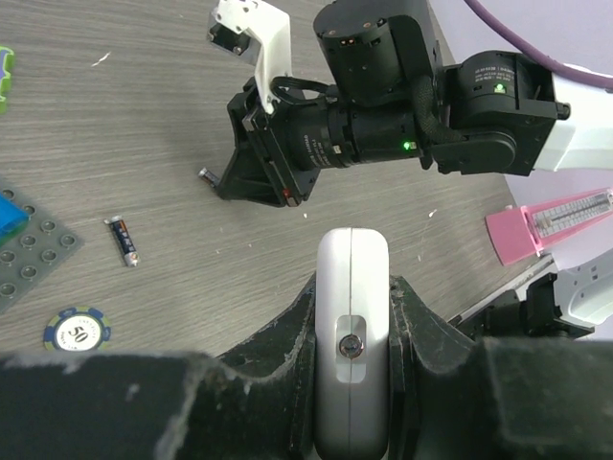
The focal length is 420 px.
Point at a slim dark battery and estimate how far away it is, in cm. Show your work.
Location: (116, 222)
Opposite edges: (112, 217), (136, 265)
Size in the image = √((136 - 112)² + (265 - 217)²) = 54 px
Physical size ≈ 4.3 cm
Depth = focal length × physical size / size in the image = 420 × 4.3 / 54 = 33.4 cm
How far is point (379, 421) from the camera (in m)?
0.08
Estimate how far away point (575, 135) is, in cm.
27.0
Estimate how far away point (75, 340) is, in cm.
29.3
